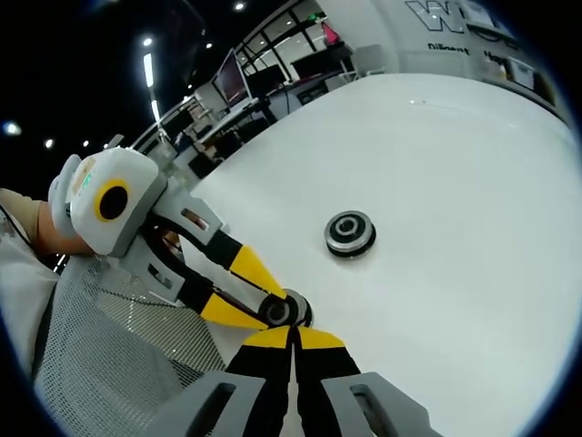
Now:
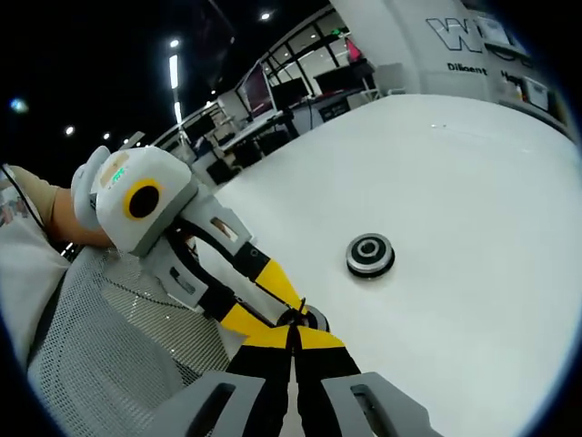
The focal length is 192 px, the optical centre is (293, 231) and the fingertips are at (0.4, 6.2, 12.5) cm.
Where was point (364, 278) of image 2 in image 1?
[345, 257]
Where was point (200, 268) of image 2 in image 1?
[180, 262]
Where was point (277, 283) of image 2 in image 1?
[252, 269]
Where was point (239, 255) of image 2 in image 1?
[211, 244]
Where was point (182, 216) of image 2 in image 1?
[154, 212]
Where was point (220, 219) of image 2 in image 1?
[190, 210]
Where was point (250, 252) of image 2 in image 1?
[222, 240]
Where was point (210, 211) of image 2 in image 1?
[180, 203]
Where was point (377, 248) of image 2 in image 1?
[356, 226]
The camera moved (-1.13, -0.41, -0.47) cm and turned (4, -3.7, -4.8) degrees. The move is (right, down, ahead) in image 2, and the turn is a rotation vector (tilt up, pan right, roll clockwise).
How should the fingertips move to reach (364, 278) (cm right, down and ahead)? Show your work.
Match in image 1: (345, 257)
Lens distortion: small
Without the rotation = (345, 257) rotated by (-4, 3.7, 4.8) degrees = (356, 276)
Shift in x = 356 - 364 = -8 px, too small to triangulate
Estimated depth ≈ 15.3 cm
Right of the camera ≈ 6.1 cm
Down from the camera ≈ 4.0 cm
From the fingertips = (right, down, depth) - fingertips = (6.1, 4.0, 15.3) - (0.4, 6.2, 12.5) = (5.7, -2.2, 2.8) cm
Would closing now pinch that exact spot? no
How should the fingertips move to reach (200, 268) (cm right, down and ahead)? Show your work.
Match in image 1: (180, 262)
Lens distortion: too large to triangulate
Estimated depth ≈ 13.6 cm
Right of the camera ≈ -7.2 cm
Down from the camera ≈ 2.9 cm
From the fingertips = (right, down, depth) - fingertips = (-7.2, 2.9, 13.6) - (0.4, 6.2, 12.5) = (-7.6, -3.3, 1.1) cm
Would closing now pinch that exact spot? no
